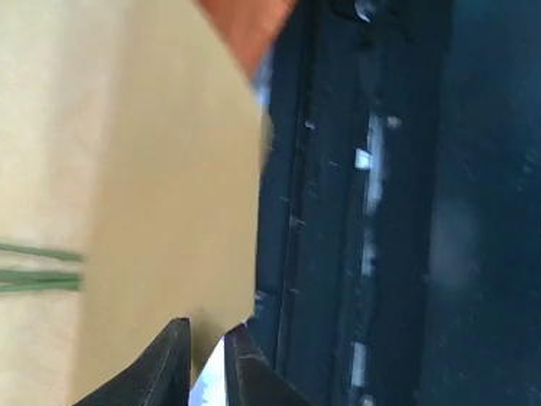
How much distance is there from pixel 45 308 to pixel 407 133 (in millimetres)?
331

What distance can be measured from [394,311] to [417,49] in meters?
0.229

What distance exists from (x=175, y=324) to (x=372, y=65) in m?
0.411

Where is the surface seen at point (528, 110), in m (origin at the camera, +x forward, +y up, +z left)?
(0.547, 0.083, -0.236)

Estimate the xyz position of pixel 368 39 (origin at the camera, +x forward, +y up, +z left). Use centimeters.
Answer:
(50.5, 13.8, -8.2)

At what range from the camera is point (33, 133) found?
413mm

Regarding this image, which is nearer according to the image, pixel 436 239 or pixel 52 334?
pixel 52 334

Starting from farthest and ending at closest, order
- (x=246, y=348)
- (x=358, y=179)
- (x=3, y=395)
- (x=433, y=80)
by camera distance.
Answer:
(x=433, y=80) → (x=358, y=179) → (x=3, y=395) → (x=246, y=348)

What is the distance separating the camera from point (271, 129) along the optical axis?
0.471 meters

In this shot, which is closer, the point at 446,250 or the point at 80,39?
the point at 80,39

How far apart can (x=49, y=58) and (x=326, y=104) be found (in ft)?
0.728

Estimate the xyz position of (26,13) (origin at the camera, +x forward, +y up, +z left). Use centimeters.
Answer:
(42.2, 14.0, 18.1)

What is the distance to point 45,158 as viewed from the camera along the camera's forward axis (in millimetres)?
414

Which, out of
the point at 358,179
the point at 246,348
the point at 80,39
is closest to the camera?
the point at 246,348

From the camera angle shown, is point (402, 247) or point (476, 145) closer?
point (402, 247)

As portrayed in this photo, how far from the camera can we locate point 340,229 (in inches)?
18.84

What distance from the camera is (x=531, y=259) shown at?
0.532 meters

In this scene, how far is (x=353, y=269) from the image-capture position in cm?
47.8

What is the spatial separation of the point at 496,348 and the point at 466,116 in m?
0.210

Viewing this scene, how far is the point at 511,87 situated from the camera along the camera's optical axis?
1.785ft

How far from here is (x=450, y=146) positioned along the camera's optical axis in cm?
51.8

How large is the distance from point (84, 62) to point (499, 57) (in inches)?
14.44

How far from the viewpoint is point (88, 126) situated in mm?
426
